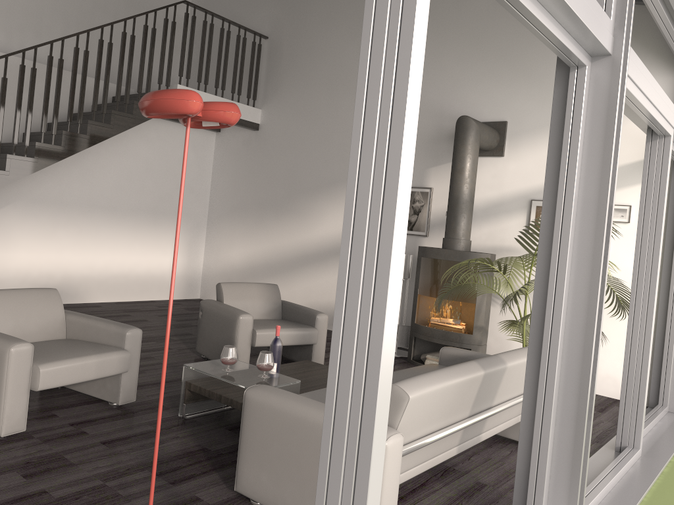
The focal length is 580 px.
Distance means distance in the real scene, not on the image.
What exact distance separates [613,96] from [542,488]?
177 cm

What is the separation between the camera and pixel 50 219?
24.3 ft

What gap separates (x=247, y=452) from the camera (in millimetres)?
2741

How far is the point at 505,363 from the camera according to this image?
10.5 ft

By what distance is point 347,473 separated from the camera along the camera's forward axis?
4.54ft

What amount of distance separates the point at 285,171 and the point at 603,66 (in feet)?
19.8

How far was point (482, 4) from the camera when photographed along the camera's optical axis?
6.58m

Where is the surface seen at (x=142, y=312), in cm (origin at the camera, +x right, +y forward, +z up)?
(-254, 762, -107)

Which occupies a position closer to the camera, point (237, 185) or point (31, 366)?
point (31, 366)

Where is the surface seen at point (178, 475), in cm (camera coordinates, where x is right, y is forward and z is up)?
(-81, 298, -125)

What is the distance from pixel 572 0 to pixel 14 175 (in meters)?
5.82

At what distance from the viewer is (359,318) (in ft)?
4.57

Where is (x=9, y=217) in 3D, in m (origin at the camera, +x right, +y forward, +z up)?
(-3.95, 7.04, 0.15)

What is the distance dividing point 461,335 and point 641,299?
6.89 feet

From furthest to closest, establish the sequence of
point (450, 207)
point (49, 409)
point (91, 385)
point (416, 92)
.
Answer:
point (450, 207) > point (91, 385) > point (49, 409) > point (416, 92)

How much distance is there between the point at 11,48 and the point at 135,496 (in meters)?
7.17

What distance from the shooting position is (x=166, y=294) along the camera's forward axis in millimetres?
8875

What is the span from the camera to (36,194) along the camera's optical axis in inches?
286

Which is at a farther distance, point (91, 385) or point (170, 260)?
point (170, 260)

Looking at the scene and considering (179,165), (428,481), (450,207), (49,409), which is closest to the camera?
(428,481)

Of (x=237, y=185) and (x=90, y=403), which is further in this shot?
(x=237, y=185)

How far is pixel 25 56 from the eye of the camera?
7983mm

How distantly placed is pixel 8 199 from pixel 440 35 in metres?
5.52
